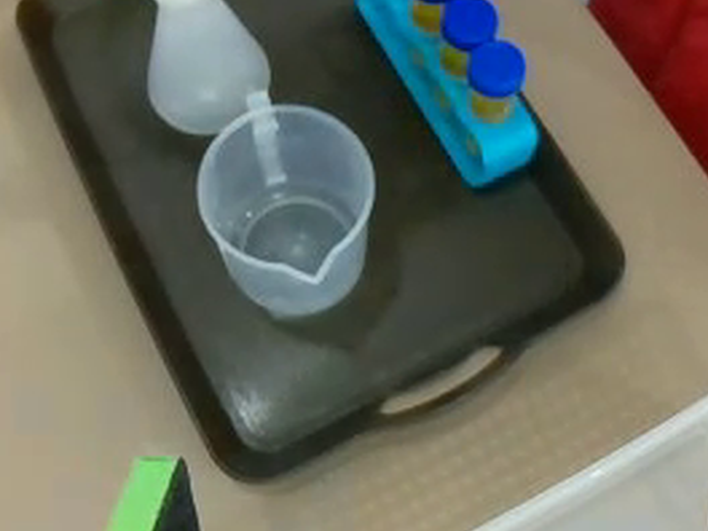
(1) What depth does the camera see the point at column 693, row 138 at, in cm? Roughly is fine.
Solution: 70 cm
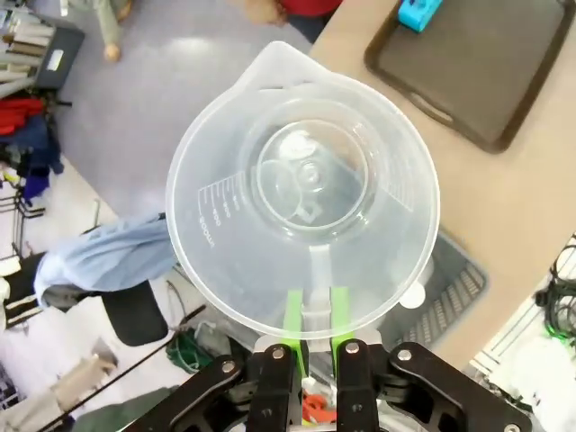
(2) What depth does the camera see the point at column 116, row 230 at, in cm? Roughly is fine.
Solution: 139 cm
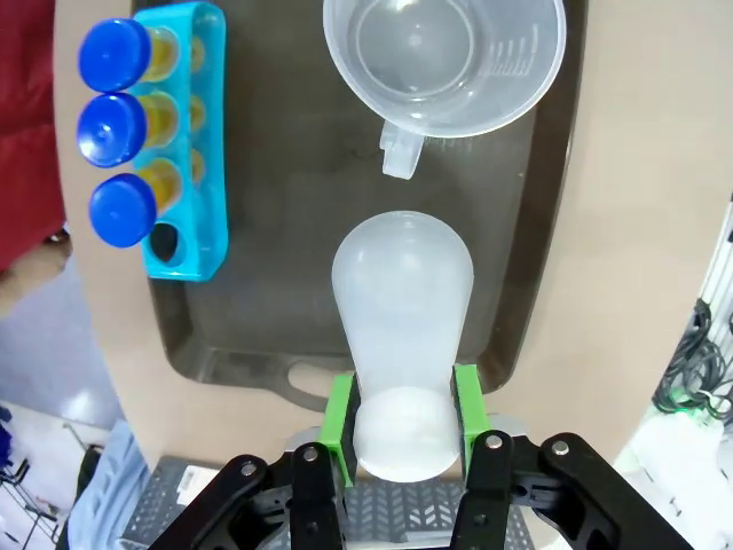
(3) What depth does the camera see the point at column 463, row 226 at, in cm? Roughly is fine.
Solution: 29 cm
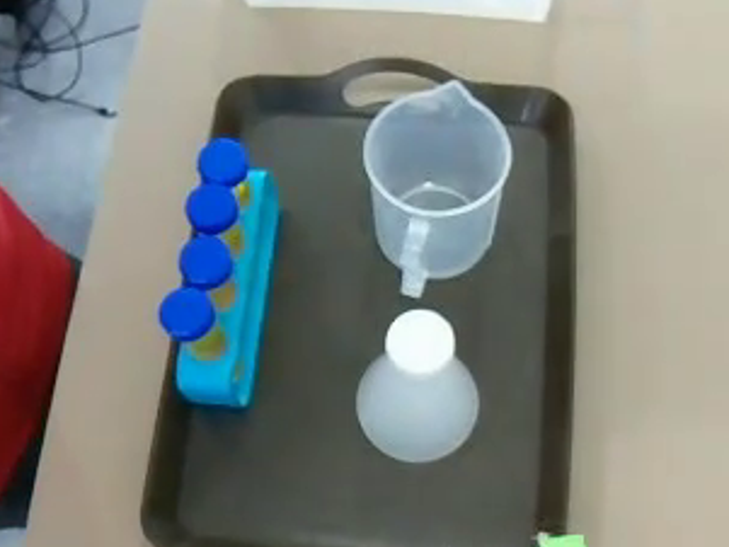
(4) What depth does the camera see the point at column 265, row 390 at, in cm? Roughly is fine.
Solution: 63 cm
